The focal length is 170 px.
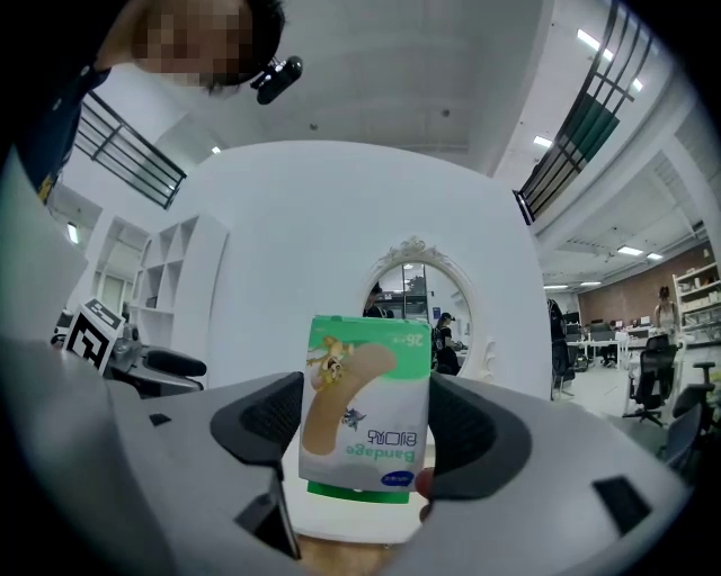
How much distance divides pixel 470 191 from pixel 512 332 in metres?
0.831

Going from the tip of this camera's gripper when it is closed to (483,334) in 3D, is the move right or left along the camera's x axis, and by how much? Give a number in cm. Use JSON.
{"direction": "right", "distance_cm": 51.6}

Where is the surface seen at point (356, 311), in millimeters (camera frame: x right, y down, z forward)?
(-29, 95, 737)

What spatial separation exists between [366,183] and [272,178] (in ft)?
2.723

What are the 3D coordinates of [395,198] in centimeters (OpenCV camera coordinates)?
(18.9, -52.6, 91.2)

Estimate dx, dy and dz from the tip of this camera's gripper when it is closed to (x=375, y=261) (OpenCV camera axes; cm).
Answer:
(6.7, -18.6, 70.4)

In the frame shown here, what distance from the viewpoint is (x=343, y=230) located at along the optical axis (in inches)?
35.67

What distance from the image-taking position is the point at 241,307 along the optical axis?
899 millimetres

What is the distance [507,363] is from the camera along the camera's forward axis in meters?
0.600

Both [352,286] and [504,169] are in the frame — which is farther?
[504,169]

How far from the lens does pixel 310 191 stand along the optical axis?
103.3cm

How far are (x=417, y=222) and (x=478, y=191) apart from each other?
49.1 centimetres

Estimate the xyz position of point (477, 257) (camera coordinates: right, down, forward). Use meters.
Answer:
(0.565, -0.161, 0.751)

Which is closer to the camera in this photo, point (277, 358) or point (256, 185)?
point (277, 358)

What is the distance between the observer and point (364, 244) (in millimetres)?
861

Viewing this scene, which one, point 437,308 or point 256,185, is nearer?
point 437,308

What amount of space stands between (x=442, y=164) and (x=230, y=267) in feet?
5.261

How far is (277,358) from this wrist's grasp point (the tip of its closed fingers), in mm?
861

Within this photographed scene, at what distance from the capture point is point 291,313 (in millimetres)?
835

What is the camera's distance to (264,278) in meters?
0.918

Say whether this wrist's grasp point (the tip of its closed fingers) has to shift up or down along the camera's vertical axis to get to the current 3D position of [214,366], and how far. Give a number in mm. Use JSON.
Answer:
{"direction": "down", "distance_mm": 440}

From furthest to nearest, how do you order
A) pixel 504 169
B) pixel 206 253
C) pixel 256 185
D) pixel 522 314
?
pixel 504 169
pixel 256 185
pixel 206 253
pixel 522 314

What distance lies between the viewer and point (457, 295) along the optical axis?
0.725 meters

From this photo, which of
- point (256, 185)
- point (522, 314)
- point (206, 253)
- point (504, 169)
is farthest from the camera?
point (504, 169)

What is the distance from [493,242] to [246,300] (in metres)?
1.431

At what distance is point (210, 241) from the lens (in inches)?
37.45

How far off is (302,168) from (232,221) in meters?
0.690
